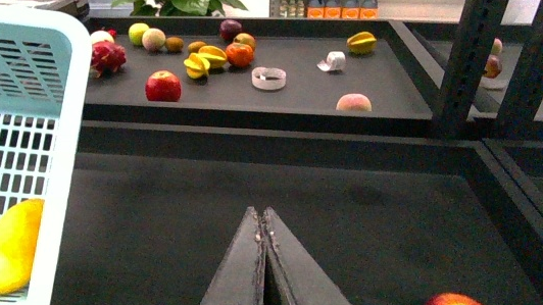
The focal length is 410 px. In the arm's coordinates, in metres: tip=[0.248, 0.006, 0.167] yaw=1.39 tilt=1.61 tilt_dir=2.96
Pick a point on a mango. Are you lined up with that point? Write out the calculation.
Mango: pixel (4, 264)
Spot straight below the gripper: below the image
Gap right in the image ≈ -0.215 m
Gap up in the image ≈ 0.197 m
Image right, in the arm's axes = (cos(yaw), sin(yaw)) = (cos(1.39), sin(1.39)) = (0.180, 0.984)
Image up, in the arm's axes = (-sin(yaw), cos(yaw)) = (-0.984, 0.180)
Move = gap right × image right + gap up × image up = -0.215 × (0.180, 0.984) + 0.197 × (-0.984, 0.180) = (-0.233, -0.176) m
Goal = tip + move = (0.248, 0.006) + (-0.233, -0.176) = (0.015, -0.170) m
Length of the move = √((-0.233)² + (-0.176)²) = 0.292 m
Lined up (within 0.02 m)? 0.292 ≥ 0.02, so no
